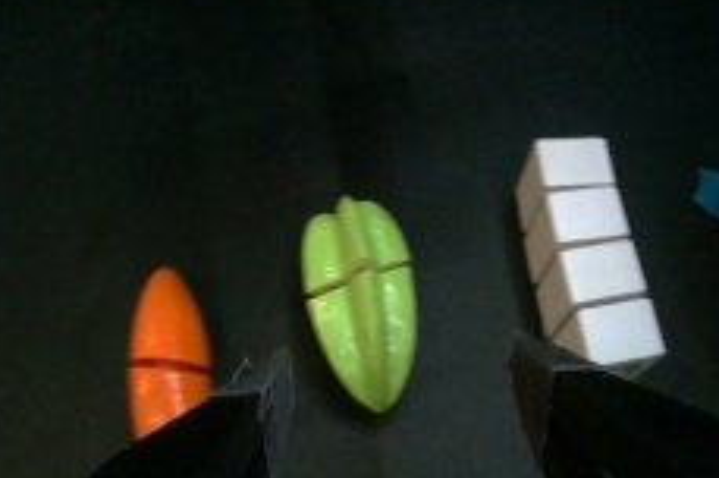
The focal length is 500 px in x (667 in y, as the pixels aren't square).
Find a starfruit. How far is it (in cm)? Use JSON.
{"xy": [359, 306], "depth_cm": 21.5}
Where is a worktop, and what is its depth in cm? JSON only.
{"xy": [447, 33], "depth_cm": 31.5}
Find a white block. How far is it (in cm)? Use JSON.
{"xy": [591, 253], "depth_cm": 22.8}
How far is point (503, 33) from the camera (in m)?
0.317
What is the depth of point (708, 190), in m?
0.282
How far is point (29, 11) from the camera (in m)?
0.311
